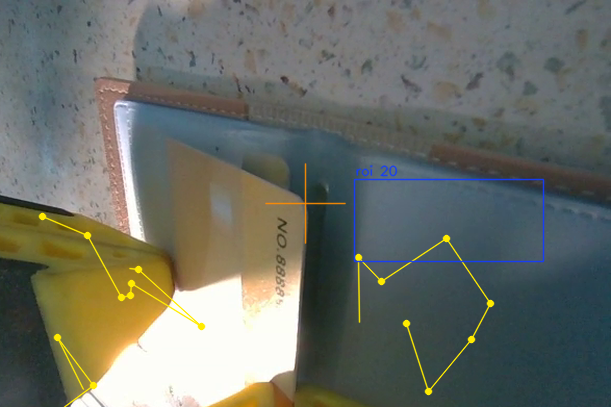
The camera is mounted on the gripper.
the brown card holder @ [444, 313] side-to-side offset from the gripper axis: Right by 1.1in.
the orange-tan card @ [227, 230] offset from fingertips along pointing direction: 0.9in.
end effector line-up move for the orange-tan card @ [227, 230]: Left by 0.6in, up by 1.3in.
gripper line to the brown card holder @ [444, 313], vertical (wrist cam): Up by 1.1in.
